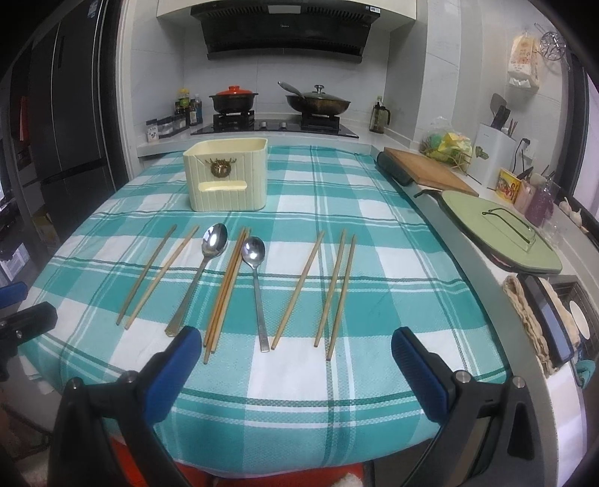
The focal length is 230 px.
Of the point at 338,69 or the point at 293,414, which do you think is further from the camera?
the point at 338,69

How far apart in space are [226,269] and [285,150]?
64.1 centimetres

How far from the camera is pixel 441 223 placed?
0.39m

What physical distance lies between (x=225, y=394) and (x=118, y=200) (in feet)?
1.97

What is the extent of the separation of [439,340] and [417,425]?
0.12m

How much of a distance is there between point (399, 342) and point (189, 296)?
25.9cm

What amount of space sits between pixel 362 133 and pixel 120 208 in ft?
3.61

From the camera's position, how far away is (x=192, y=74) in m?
0.97

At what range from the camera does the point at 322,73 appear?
1022mm

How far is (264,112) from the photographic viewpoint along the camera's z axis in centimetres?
119.7

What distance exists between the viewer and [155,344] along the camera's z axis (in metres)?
0.22

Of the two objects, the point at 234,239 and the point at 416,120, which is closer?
the point at 234,239

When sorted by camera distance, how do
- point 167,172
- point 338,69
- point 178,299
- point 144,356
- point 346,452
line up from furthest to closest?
point 338,69 → point 167,172 → point 178,299 → point 144,356 → point 346,452

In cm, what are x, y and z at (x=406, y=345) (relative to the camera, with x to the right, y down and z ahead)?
(5.1, 4.0, 9.1)

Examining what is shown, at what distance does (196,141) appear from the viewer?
2.578 ft

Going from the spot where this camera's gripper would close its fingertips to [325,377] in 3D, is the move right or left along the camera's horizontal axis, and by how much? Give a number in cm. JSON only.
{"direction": "right", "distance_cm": 2.9}

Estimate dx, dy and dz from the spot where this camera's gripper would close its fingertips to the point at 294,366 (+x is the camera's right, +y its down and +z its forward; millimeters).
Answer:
(-3, 73, 88)

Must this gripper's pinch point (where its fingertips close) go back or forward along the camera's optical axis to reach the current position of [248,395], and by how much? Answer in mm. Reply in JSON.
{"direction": "forward", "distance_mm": 59}

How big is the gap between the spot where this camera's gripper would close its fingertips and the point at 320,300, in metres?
0.16

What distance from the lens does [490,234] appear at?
1.019 feet

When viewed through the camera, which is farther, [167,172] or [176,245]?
[167,172]

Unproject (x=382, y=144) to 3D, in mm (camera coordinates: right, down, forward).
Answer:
(367, -486, 840)

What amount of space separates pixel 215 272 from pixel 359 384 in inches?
9.35

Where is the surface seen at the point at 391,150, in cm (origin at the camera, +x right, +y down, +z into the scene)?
(32.7, -37.3, 67.7)

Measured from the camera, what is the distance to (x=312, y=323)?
261mm

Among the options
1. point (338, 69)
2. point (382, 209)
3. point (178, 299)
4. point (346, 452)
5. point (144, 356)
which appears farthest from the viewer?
point (338, 69)

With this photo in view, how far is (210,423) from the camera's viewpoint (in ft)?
0.53
